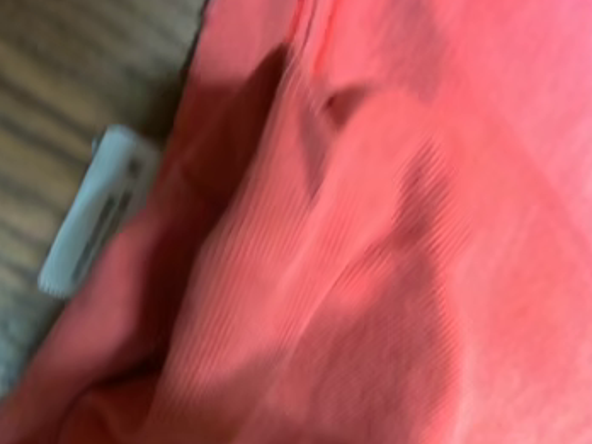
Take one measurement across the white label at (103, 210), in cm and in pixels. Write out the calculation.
Real size ≈ 3.2 cm
Opposite edges: (66, 296), (137, 136)
Size in the image = √((137 − 66)² + (296 − 136)²) = 175 px
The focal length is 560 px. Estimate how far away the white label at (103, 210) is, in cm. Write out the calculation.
Depth = focal length × real size / size in the image = 560 × 3.2 / 175 = 10.2 cm
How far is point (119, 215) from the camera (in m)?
0.101
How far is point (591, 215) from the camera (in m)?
0.124
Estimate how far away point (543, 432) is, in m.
0.136
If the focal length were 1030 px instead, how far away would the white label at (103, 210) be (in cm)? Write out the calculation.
Depth = focal length × real size / size in the image = 1030 × 3.2 / 175 = 18.8 cm
